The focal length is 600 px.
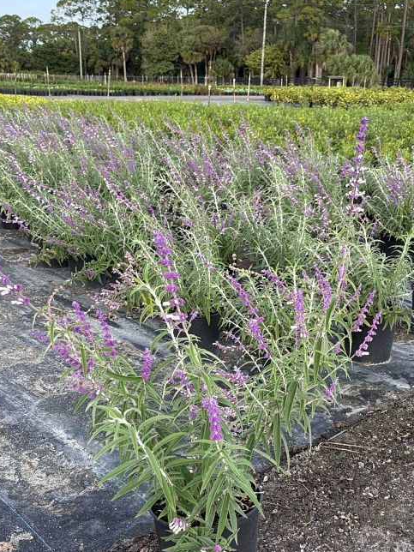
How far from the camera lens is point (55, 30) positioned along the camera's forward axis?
83.0 metres

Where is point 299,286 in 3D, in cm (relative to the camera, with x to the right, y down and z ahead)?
(58, 7, 378)

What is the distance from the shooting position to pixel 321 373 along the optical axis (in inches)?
136

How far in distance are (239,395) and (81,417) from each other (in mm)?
937

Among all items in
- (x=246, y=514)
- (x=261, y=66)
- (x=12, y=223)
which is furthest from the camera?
(x=261, y=66)

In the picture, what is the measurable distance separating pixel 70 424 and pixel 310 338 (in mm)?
1368

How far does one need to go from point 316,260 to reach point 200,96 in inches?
1755

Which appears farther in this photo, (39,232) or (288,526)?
(39,232)

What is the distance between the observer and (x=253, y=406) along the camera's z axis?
2.17m

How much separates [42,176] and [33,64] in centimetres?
7555

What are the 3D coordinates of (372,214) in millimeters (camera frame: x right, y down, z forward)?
(1632, -598, 5957)

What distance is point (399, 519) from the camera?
7.90ft

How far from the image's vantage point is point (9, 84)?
4373 centimetres

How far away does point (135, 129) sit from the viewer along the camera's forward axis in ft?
24.5

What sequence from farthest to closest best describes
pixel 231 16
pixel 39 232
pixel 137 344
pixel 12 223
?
pixel 231 16
pixel 12 223
pixel 39 232
pixel 137 344

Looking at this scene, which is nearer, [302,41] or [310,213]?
[310,213]

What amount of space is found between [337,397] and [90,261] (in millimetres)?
2519

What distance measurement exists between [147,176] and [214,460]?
14.0 ft

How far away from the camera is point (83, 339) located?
7.08 ft

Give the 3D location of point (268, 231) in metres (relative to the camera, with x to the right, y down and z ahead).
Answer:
(0.43, -0.30, 4.18)

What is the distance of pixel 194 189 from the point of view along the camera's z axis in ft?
15.8

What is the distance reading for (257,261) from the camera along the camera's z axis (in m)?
4.29

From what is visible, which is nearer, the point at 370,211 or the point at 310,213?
the point at 310,213
